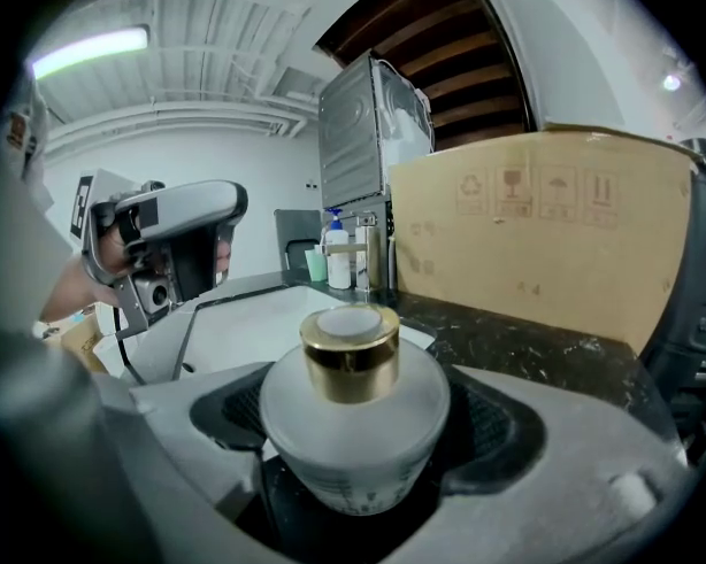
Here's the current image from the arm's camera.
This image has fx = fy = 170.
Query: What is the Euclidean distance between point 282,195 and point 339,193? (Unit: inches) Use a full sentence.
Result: Point 282,195 and point 339,193 sit about 69.8 inches from each other.
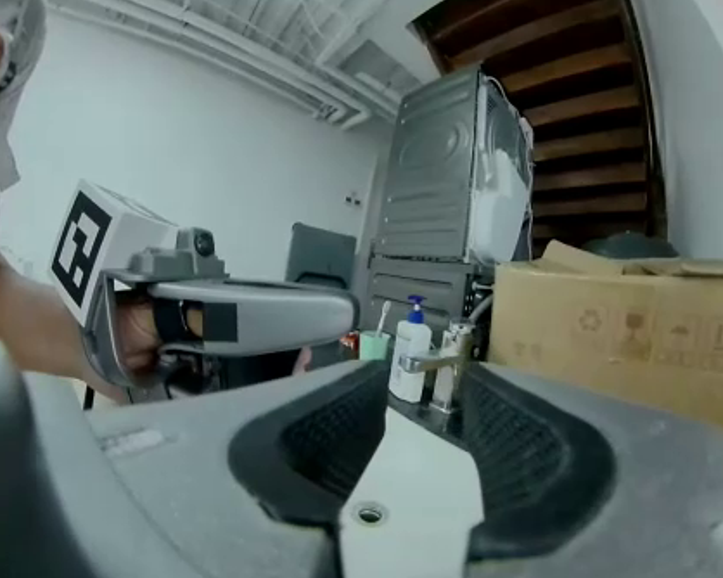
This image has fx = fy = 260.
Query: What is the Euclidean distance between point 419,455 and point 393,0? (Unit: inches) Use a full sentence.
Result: Point 419,455 and point 393,0 sit about 80.9 inches from each other.
